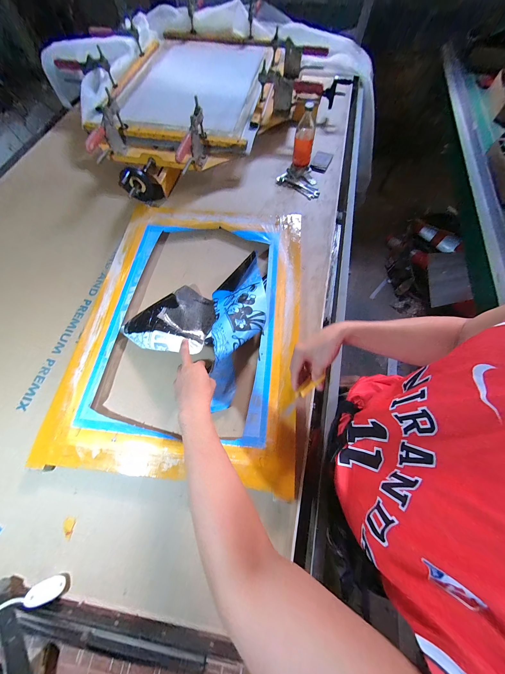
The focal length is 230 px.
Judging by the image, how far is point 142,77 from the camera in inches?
36.27

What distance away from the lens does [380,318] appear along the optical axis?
1.688m

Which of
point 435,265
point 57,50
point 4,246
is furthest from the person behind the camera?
point 435,265

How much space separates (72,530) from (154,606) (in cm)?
20.6

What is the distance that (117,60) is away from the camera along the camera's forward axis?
33.19 inches

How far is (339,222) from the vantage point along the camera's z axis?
95.3 centimetres

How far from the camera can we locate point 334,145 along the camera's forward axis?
0.861 m

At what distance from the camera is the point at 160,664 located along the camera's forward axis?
0.337 meters

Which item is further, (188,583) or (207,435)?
(188,583)

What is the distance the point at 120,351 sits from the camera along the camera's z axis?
1.890ft

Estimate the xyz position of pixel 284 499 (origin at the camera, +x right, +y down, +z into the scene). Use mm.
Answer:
(61, 307, 432)

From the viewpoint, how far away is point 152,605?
15.61 inches

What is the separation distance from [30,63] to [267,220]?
1.865 meters

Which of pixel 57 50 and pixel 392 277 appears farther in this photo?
pixel 392 277

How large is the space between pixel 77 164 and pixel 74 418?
3.008ft

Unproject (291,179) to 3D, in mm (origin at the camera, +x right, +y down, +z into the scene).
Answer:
(137, -555, 808)

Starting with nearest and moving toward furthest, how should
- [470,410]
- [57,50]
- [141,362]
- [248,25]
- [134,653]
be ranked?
[470,410]
[134,653]
[141,362]
[57,50]
[248,25]

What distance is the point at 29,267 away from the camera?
0.695 metres

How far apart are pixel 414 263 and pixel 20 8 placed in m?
2.672

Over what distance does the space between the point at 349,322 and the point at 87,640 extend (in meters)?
0.657

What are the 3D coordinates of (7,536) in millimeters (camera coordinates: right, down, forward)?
(-465, 377, 434)

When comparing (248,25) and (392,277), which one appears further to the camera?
(392,277)

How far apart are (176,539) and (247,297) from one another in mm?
521
